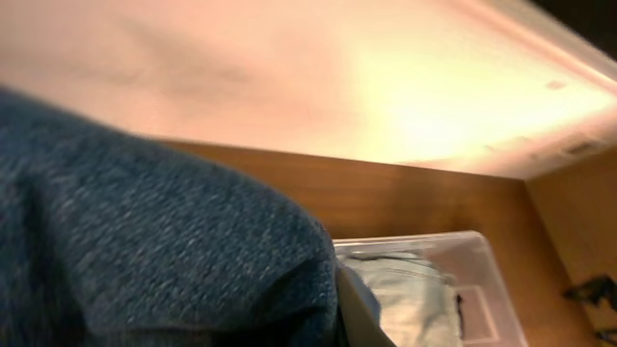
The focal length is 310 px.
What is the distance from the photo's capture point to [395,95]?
509 mm

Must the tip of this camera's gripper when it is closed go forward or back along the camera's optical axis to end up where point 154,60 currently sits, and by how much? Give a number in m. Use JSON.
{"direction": "forward", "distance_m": 0.266}

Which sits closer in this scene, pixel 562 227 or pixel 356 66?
pixel 356 66

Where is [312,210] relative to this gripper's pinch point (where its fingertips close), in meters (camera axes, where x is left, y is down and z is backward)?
(-0.007, 0.034, -0.490)

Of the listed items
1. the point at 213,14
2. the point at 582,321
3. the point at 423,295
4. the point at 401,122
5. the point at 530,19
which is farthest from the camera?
the point at 582,321

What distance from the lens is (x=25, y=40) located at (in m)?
0.311

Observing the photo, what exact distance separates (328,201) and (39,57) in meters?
0.466

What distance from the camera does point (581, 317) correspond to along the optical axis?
34.67 inches

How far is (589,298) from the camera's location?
58.2 centimetres

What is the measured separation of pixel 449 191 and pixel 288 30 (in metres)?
0.646

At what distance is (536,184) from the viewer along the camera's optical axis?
3.502 feet

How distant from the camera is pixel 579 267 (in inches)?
37.14

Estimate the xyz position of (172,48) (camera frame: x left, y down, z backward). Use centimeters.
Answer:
(15.5, -14.2, -35.1)

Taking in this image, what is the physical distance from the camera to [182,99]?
428mm

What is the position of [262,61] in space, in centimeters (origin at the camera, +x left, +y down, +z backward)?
(5.9, -14.2, -39.3)

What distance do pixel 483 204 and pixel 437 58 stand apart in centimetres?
59.1

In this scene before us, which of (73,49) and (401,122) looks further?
(401,122)

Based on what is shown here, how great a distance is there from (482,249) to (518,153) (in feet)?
1.347

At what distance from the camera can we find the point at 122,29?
320mm

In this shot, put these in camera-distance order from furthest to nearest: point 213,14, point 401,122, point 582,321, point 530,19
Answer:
point 582,321, point 401,122, point 530,19, point 213,14

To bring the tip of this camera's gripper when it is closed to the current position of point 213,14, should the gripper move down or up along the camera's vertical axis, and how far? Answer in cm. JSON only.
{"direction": "up", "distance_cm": 20.0}

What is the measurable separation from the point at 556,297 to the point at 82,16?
1179mm

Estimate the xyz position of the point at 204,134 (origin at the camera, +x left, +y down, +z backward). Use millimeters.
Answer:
(171, -65, -509)

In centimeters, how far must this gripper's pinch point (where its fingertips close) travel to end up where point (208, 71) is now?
36.2

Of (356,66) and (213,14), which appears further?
(356,66)

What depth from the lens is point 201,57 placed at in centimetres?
37.0

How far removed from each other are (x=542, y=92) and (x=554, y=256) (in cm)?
64.4
